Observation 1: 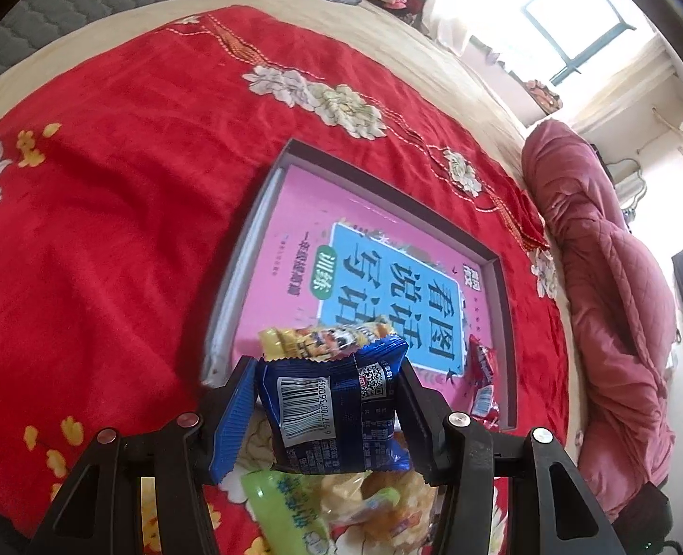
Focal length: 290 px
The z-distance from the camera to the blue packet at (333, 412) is 10.1 cm.
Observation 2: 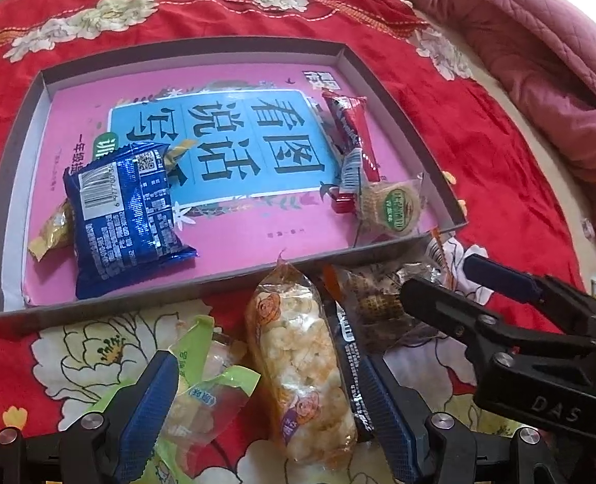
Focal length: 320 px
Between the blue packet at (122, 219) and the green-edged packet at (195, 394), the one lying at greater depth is the blue packet.
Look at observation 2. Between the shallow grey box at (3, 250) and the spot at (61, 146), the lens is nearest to the shallow grey box at (3, 250).
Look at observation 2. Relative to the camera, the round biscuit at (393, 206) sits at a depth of 18.9 cm.
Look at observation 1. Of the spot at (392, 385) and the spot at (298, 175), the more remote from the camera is the spot at (298, 175).
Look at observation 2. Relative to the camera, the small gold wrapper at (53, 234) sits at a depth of 13.2 cm.
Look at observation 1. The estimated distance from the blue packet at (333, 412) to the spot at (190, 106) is 30.3 cm.
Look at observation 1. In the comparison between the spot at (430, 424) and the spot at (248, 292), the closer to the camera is the spot at (430, 424).
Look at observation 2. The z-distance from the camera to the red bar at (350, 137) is 22.2 cm.
